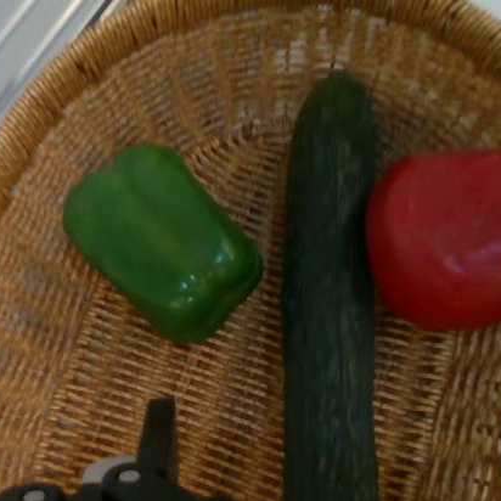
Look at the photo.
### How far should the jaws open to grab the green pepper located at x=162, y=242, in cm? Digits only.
5.7

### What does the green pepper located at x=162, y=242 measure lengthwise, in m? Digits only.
0.086

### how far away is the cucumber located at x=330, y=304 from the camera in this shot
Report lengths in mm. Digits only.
301

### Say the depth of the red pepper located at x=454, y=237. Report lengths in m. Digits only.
0.280

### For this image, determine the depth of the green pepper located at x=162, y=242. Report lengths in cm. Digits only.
30.7

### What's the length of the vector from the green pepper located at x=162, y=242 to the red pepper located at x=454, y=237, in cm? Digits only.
11.5

